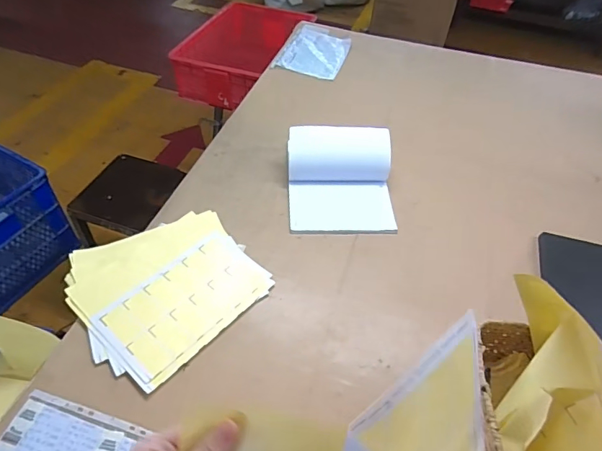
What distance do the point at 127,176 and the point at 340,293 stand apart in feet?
2.713

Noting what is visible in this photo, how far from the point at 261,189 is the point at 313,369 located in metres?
0.464

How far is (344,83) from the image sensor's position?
1.358 m

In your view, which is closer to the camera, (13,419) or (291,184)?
(13,419)

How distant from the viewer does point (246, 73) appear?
1.483 meters

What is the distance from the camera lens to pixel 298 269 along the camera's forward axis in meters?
0.901

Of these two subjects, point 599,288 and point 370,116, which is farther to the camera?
point 370,116

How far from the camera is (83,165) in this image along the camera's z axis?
6.147 ft

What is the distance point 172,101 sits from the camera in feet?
7.400

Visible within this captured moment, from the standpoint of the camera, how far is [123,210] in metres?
1.288

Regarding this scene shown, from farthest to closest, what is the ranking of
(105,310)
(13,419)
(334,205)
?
(334,205) > (105,310) > (13,419)

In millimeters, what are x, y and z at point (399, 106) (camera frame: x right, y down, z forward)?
(293, -354, 1275)

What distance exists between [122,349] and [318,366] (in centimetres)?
34.7

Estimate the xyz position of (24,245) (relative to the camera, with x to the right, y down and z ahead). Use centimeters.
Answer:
(-95.6, 6.8, 147.2)

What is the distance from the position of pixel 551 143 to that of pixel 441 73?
39.3 cm

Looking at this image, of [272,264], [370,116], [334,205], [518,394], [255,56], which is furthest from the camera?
[255,56]

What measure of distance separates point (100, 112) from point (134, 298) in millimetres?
1684

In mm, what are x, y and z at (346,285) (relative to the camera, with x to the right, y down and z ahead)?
(94, 125, 889)

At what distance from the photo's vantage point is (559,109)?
130.8 centimetres

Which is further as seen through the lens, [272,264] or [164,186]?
[164,186]

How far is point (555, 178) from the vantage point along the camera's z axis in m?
1.128

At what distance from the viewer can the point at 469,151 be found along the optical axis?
118.4 cm

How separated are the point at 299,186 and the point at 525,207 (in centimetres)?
54.8
